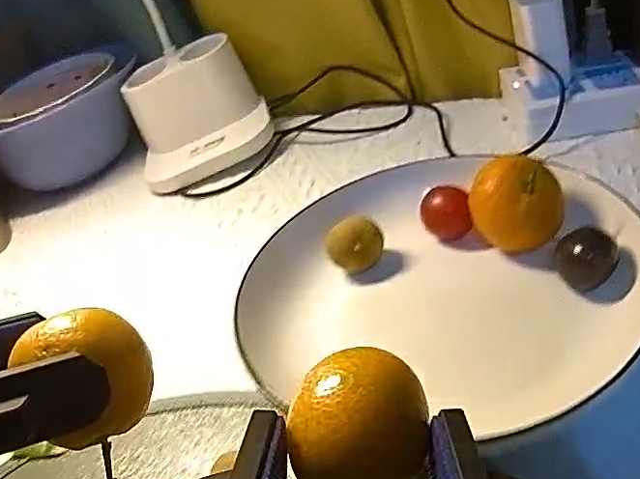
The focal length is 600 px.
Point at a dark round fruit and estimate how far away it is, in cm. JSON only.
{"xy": [586, 255], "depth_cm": 23.2}
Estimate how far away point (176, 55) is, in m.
0.423
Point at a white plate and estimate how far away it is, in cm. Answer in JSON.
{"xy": [500, 342], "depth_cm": 23.6}
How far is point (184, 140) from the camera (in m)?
0.434
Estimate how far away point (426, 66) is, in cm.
41.9
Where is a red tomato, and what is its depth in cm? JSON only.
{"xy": [447, 208], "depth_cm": 27.9}
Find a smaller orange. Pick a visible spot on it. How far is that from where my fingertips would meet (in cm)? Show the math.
Where the fingertips would meet: pixel (360, 434), depth: about 12.9 cm
Smaller orange: pixel (516, 194), depth: about 25.0 cm
Forward = object depth - fingertip depth = 25.0 - 12.9 = 12.1 cm
Right of the fingertips: about 6.8 cm
Down from the fingertips: about -6.9 cm
Total distance = sqrt(forward^2 + right^2 + down^2) = sqrt(12.1^2 + 6.8^2 + (-6.9)^2) = 15.5 cm
